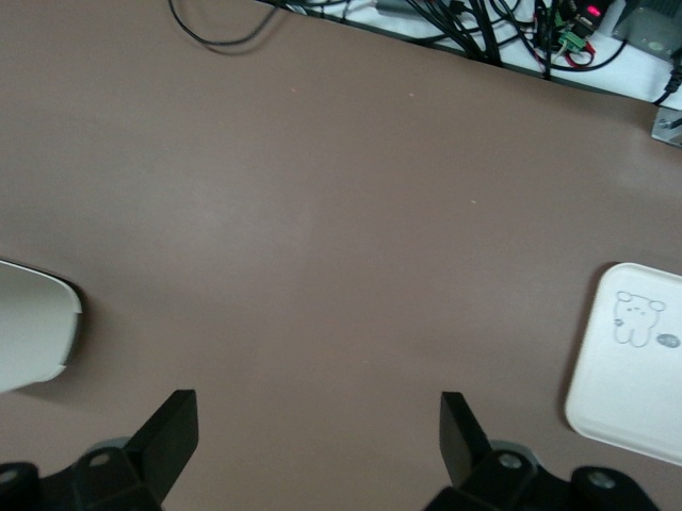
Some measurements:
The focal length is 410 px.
Camera distance of point (398, 322), in centimeters? Tell me briefly.
Answer:
The camera depth at point (398, 322) is 52.3 cm.
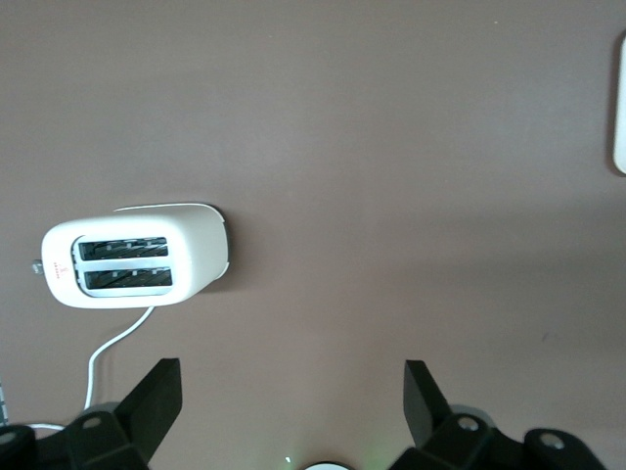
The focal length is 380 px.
Camera distance of point (26, 227), in centimeters? Tell me briefly.
Answer:
The camera depth at point (26, 227) is 69.1 cm.
